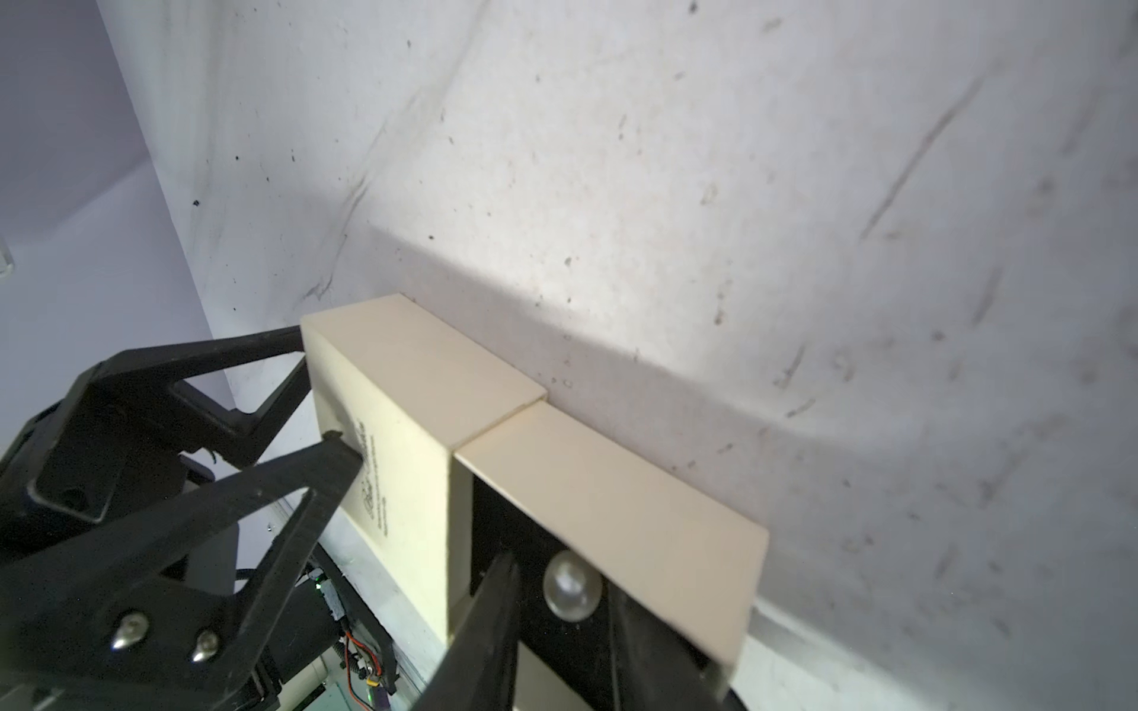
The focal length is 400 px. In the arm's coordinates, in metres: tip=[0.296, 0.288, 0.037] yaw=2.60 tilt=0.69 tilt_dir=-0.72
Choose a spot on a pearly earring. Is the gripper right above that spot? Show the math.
Pearly earring: at (572, 593)
Going straight down, the gripper lands at: (563, 576)
Error right in the image ≈ 0.006 m
Error up in the image ≈ 0.004 m
Image right, in the arm's axes = (cos(yaw), sin(yaw)) = (cos(2.60), sin(2.60)) = (-0.857, 0.516)
Image up, in the arm's axes = (-sin(yaw), cos(yaw)) = (-0.516, -0.857)
Move = error right × image right + error up × image up = 0.006 × (-0.857, 0.516) + 0.004 × (-0.516, -0.857) = (-0.007, 0.000) m
New position = tip + move = (0.296, 0.288) + (-0.007, 0.000) = (0.289, 0.288) m
Distance to move = √((-0.007)² + 0.000²) = 0.007 m
Lined up (within 0.02 m)? 0.007 < 0.02, so yes
